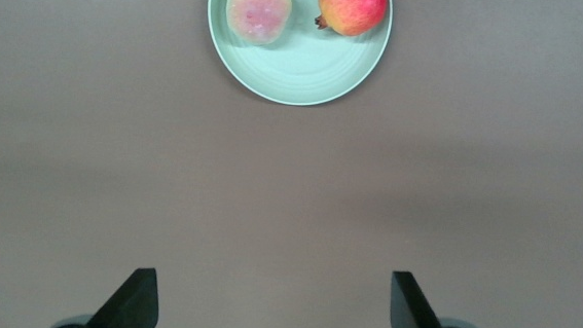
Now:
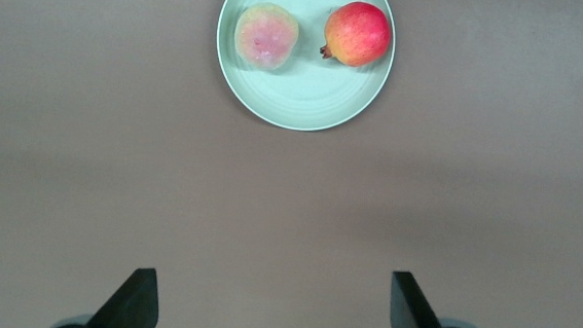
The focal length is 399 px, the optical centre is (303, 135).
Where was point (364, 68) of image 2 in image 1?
[362, 37]
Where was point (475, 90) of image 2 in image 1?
[478, 55]
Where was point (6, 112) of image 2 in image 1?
[2, 103]
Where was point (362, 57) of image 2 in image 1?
[358, 24]
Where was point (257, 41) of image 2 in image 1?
[249, 14]
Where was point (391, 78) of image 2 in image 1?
[390, 46]
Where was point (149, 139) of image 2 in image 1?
[147, 123]
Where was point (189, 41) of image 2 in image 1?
[181, 20]
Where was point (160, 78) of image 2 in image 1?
[154, 60]
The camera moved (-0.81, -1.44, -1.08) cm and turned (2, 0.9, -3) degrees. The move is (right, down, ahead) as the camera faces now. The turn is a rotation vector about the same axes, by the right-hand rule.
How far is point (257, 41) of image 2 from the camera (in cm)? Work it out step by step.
In image 1: (249, 14)
Lens distortion: small
With the camera's turn undone = (249, 14) rotated by (-2, -0.9, 3) degrees = (249, 26)
Parallax in y = 26 − 41 = -15 px
Pixels from centre = 26 − 135 = -109 px
Depth = (focal length × move down − pixels from centre × move ahead) ÷ parallax = (399 × (-1.44) − (-109) × (-1.08)) ÷ (-15) = (-574.56 − 117.72) ÷ (-15) = -692.28 ÷ (-15) = 46.2 cm
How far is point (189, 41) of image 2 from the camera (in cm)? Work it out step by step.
In image 1: (181, 20)
Lens distortion: small
With the camera's turn undone = (181, 20) rotated by (-2, -0.9, 3) degrees = (181, 28)
Parallax in y = 28 − 41 = -13 px
Pixels from centre = 28 − 135 = -107 px
Depth = (focal length × move down − pixels from centre × move ahead) ÷ parallax = (399 × (-1.44) − (-107) × (-1.08)) ÷ (-13) = (-574.56 − 115.56) ÷ (-13) = -690.12 ÷ (-13) = 53.1 cm
